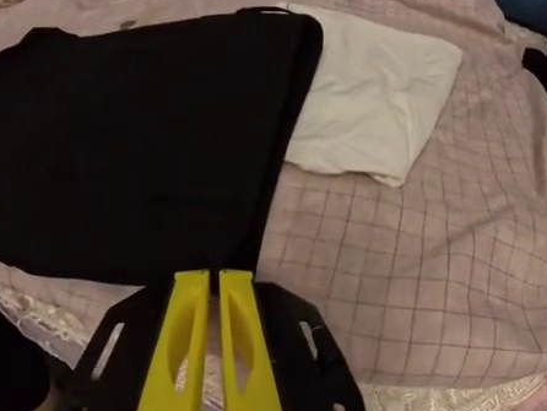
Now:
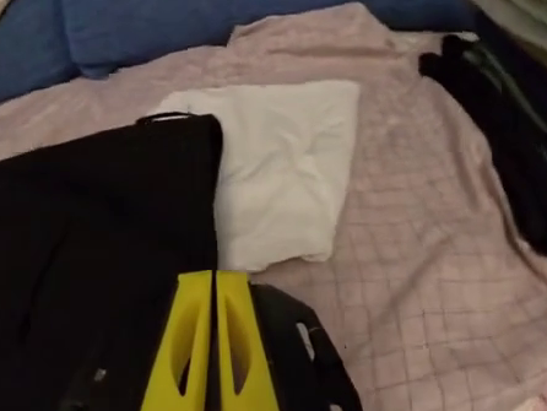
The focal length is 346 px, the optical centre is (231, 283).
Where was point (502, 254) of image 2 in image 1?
out of view
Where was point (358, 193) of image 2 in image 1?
[439, 142]
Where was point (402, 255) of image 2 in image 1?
[465, 207]
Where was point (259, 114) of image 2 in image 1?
[363, 44]
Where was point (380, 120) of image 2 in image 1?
[475, 90]
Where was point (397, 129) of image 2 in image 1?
[489, 103]
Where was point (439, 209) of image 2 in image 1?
[508, 182]
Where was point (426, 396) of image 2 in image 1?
[456, 330]
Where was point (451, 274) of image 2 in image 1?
[505, 236]
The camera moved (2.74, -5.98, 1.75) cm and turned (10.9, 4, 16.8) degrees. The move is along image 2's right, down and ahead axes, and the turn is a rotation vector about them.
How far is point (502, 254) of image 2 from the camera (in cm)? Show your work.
Same point in image 1: out of view, so can't triangulate
Depth by eye ~ 31.2 cm
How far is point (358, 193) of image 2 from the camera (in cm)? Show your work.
Same point in image 1: (439, 142)
Lens distortion: too large to triangulate
Depth by eye ~ 42.8 cm
